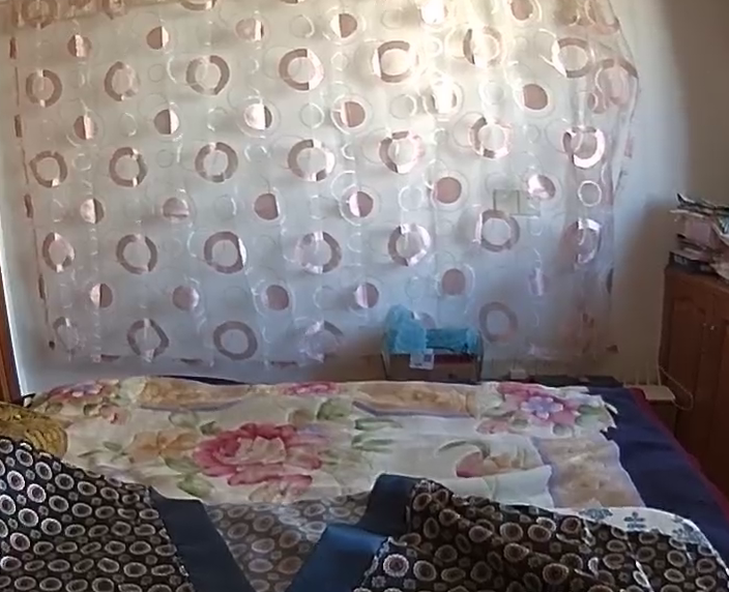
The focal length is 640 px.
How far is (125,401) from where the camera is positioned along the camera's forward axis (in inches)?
55.44

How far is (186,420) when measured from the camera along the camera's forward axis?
1347 millimetres

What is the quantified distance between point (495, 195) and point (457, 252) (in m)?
0.239

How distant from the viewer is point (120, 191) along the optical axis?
84.28 inches

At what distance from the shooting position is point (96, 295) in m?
2.197

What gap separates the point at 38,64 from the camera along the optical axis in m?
2.069

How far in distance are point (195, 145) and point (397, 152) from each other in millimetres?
682

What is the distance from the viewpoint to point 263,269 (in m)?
2.187

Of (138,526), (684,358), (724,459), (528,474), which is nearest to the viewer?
(138,526)

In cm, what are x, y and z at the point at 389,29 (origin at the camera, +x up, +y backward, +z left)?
(91.5, -206.0, -11.4)

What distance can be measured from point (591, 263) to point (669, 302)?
0.334 meters

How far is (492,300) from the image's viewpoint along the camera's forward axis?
2.195m

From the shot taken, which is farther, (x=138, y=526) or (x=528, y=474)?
(x=528, y=474)

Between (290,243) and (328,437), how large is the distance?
1.022 metres

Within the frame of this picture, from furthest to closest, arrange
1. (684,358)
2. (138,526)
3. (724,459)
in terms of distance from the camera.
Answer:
(684,358), (724,459), (138,526)

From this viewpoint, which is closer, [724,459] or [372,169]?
[724,459]

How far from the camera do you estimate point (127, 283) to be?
7.179 ft

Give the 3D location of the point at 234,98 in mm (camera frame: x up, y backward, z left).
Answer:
(688, -2097, 417)

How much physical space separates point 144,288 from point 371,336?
82.1 centimetres

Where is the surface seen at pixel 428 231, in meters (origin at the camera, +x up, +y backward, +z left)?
(0.223, -2.176, -0.219)

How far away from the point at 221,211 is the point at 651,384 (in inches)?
65.44

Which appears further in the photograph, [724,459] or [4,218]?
[4,218]

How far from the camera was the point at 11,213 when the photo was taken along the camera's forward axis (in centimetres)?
214.8
